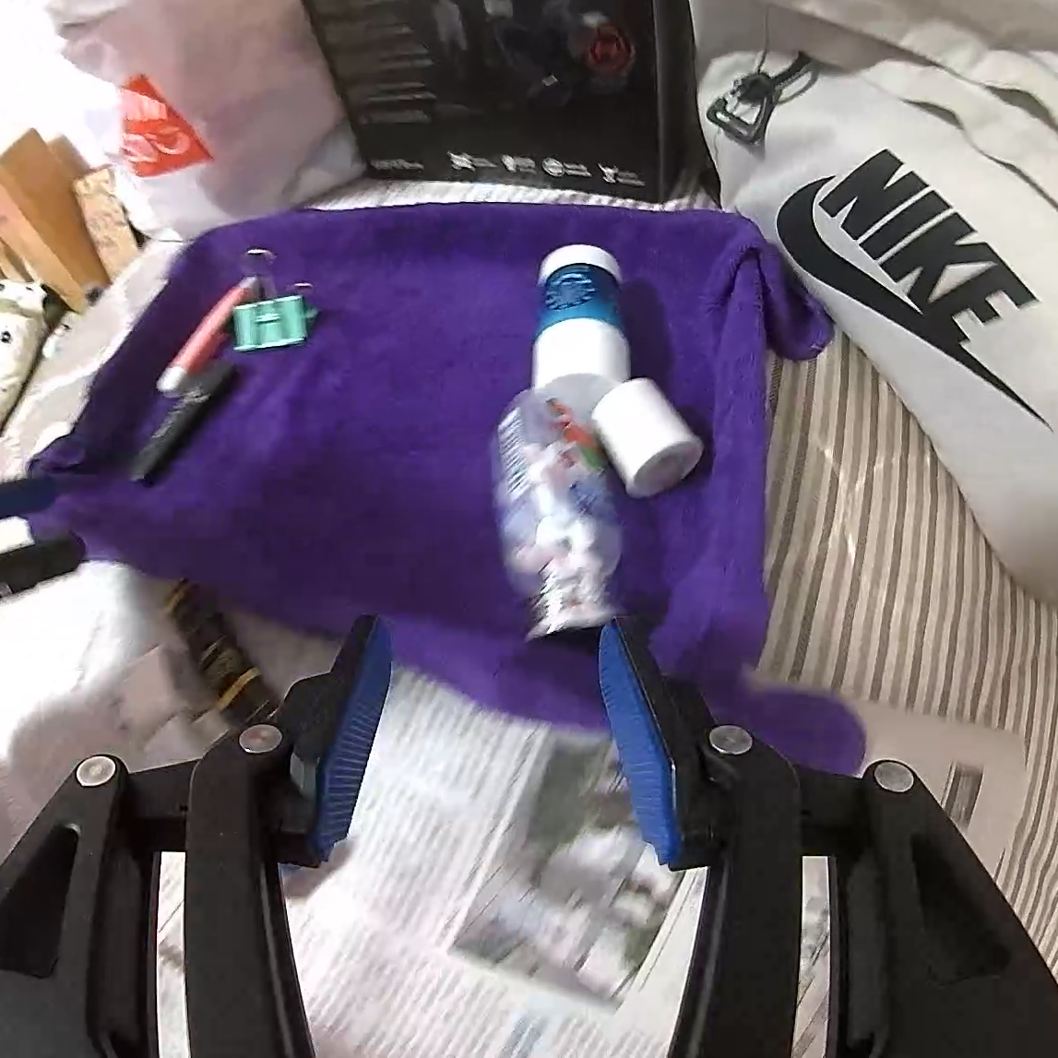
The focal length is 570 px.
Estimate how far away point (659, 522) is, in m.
0.20
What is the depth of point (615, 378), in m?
0.19
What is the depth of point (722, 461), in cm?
17.9
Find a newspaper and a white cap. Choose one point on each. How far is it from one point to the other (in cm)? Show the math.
Newspaper: pixel (495, 909), depth ≈ 14.5 cm
White cap: pixel (645, 435), depth ≈ 18.2 cm
Offset across the image ≈ 15.9 cm
Depth offset = 18.2 - 14.5 = 3.7 cm
Total distance = √(offset across the image² + depth offset²) = √(15.9² + 3.7²) = 16.3 cm
